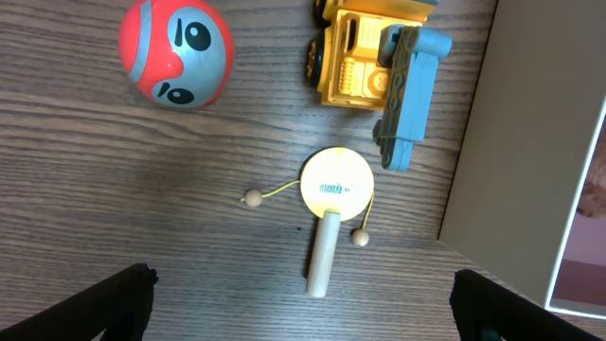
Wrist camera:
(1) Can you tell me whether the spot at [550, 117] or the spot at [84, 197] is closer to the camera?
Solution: the spot at [550, 117]
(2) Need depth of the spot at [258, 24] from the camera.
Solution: approximately 7.8 in
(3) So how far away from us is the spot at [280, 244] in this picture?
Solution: approximately 8.6 in
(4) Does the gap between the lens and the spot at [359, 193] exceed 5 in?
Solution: yes
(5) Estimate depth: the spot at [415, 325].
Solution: approximately 9.5 in
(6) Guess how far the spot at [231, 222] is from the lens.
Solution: approximately 8.4 in
